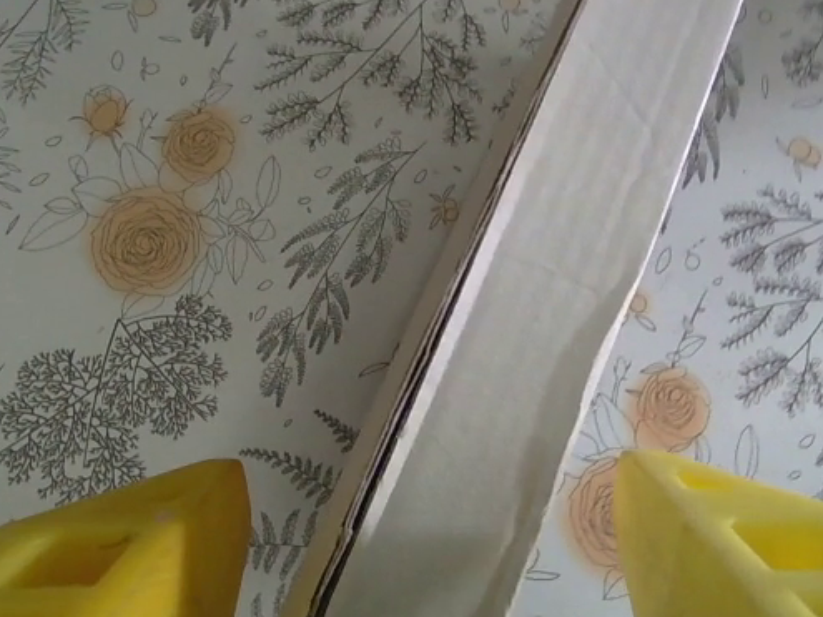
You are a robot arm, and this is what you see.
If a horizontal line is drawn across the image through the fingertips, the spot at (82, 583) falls below it.
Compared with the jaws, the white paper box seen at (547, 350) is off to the right.
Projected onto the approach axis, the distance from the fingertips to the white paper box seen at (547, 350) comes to 1.2 centimetres.
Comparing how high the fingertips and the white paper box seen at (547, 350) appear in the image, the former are lower.
